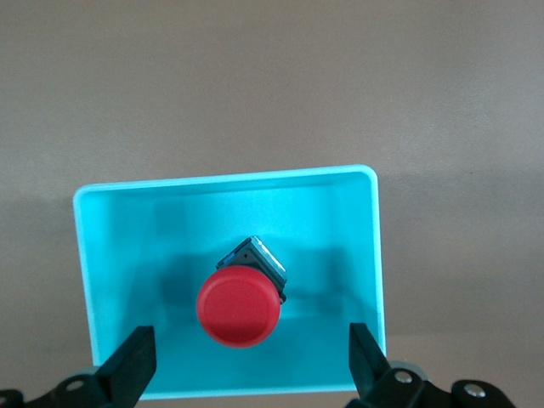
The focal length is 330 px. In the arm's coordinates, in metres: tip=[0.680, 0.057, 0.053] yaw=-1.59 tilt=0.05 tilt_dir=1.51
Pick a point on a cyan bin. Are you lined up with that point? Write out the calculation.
Cyan bin: at (224, 180)
Where the gripper would land: (253, 332)
Gap right in the picture ≈ -0.012 m
Gap up in the picture ≈ 0.076 m
Picture right, in the arm's axes = (cos(yaw), sin(yaw)) = (cos(-1.59), sin(-1.59)) = (-0.019, -1.000)
Picture up, in the arm's axes = (-sin(yaw), cos(yaw)) = (1.000, -0.019)
Move = gap right × picture right + gap up × picture up = -0.012 × (-0.019, -1.000) + 0.076 × (1.000, -0.019) = (0.076, 0.011) m
Target = tip + move = (0.680, 0.057) + (0.076, 0.011) = (0.756, 0.068) m
Length of the move = √(0.076² + 0.011²) = 0.077 m
Lined up (within 0.02 m)? 0.077 ≥ 0.02, so no
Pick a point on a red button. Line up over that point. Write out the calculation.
Red button: at (239, 306)
Where the gripper would land: (253, 332)
Gap right in the picture ≈ -0.005 m
Gap up in the picture ≈ 0.019 m
Picture right, in the arm's axes = (cos(yaw), sin(yaw)) = (cos(-1.59), sin(-1.59)) = (-0.019, -1.000)
Picture up, in the arm's axes = (-sin(yaw), cos(yaw)) = (1.000, -0.019)
Move = gap right × picture right + gap up × picture up = -0.005 × (-0.019, -1.000) + 0.019 × (1.000, -0.019) = (0.019, 0.005) m
Target = tip + move = (0.680, 0.057) + (0.019, 0.005) = (0.699, 0.062) m
Length of the move = √(0.019² + 0.005²) = 0.01965 m
Lined up to begin with (within 0.02 m)? 0.01965 < 0.02, so yes
